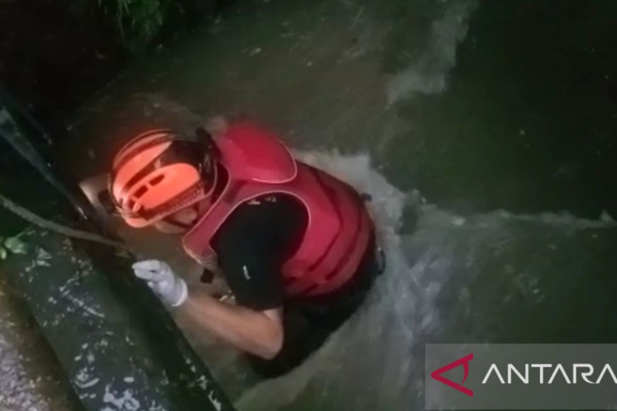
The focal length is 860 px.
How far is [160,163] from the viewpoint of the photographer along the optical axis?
8.02 feet

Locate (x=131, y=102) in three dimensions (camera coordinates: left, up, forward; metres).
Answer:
(0.85, 0.50, 4.12)

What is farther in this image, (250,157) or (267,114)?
(267,114)

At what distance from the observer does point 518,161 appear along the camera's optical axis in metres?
3.96

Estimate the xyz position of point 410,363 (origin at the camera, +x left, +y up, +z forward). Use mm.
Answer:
(-423, -658, 3566)

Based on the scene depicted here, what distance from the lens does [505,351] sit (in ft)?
11.3

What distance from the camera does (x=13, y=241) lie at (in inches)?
103

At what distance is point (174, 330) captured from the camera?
8.63 ft

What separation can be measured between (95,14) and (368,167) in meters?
1.41

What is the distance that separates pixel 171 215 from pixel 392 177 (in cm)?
165

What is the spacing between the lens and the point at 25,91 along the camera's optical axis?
12.0ft

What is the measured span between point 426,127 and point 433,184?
0.31 m

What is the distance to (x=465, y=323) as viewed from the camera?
3.62 metres

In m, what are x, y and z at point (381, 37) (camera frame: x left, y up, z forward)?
(-0.37, 0.85, 4.30)

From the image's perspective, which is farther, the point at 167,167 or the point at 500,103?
the point at 500,103

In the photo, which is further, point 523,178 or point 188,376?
point 523,178

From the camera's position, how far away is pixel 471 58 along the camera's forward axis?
427 centimetres

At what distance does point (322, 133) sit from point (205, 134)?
1.51m

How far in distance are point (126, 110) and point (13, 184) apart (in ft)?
4.74

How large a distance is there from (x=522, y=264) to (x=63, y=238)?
205cm

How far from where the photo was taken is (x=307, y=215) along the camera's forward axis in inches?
108
